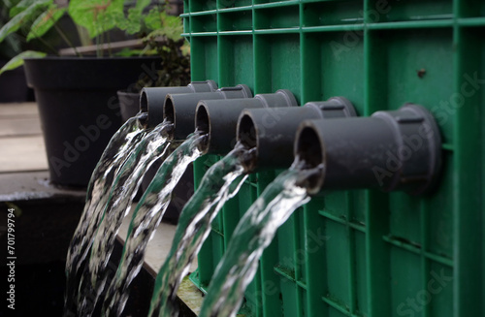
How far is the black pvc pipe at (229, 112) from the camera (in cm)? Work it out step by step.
Edge pixels: (194, 119), (297, 104)
Physical span ~ 9.3 cm
Apparent span = sqrt((297 - 194)**2 + (119 - 104)**2) = 104 px
Focal length ~ 1130 px
Depth = focal length * physical span / apparent span = 1130 * 9.3 / 104 = 101.0 cm
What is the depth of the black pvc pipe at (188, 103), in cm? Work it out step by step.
Edge pixels: (163, 107), (252, 95)
Physical span ~ 8.5 cm
Apparent span = sqrt((252 - 163)**2 + (107 - 95)**2) = 90 px
Depth = focal length * physical span / apparent span = 1130 * 8.5 / 90 = 106.7 cm
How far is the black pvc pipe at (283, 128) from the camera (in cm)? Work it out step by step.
Edge pixels: (236, 133), (356, 115)
Physical span ~ 9.8 cm
Apparent span = sqrt((356 - 236)**2 + (133 - 115)**2) = 121 px
Depth = focal length * physical span / apparent span = 1130 * 9.8 / 121 = 91.5 cm
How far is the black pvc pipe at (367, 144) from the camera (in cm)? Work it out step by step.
Edge pixels: (293, 149), (441, 149)
Physical span ~ 10.7 cm
Apparent span = 441 - 293 = 148 px
Depth = focal length * physical span / apparent span = 1130 * 10.7 / 148 = 81.7 cm
